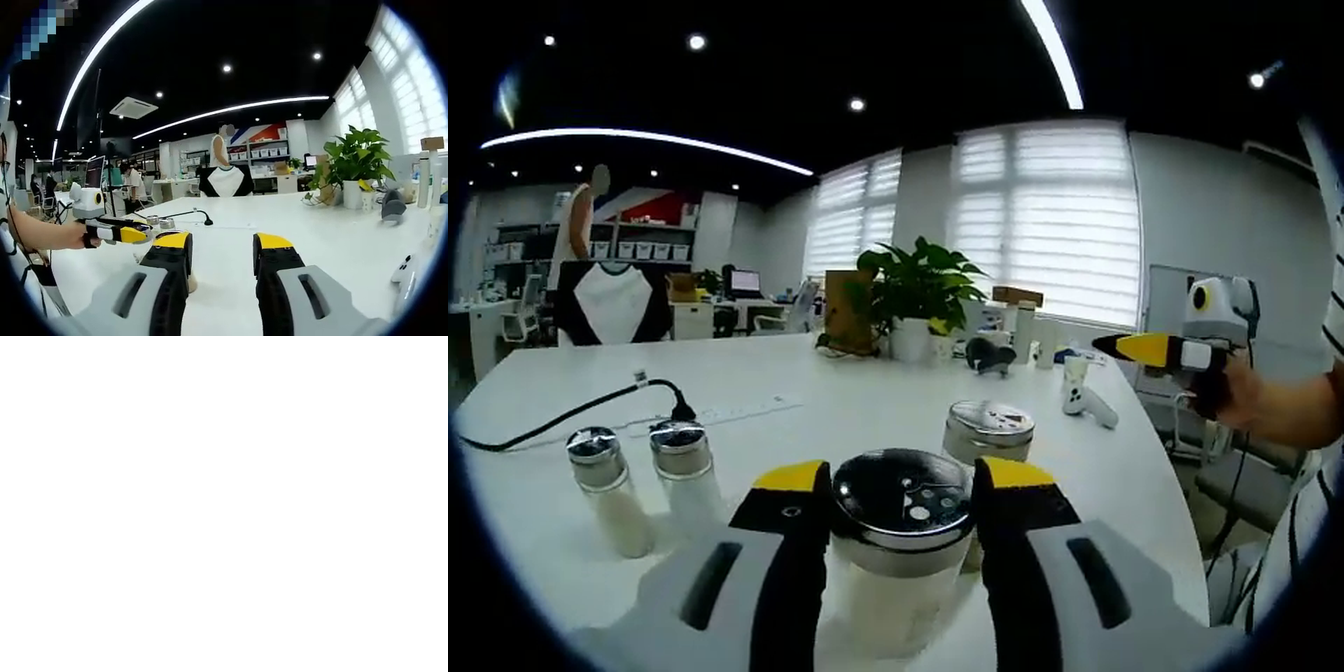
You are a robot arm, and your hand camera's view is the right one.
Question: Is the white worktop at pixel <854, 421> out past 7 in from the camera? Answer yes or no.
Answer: yes

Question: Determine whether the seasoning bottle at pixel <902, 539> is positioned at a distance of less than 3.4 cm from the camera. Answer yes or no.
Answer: no

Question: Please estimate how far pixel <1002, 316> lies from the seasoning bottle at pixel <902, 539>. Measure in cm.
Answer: 178.2 cm or so.

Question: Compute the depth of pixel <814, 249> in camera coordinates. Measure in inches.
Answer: Looks like 155.1 in.

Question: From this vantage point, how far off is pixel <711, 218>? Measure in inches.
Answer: The camera is 150.7 in from pixel <711, 218>.

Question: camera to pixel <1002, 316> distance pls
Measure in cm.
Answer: Looks like 173.8 cm.

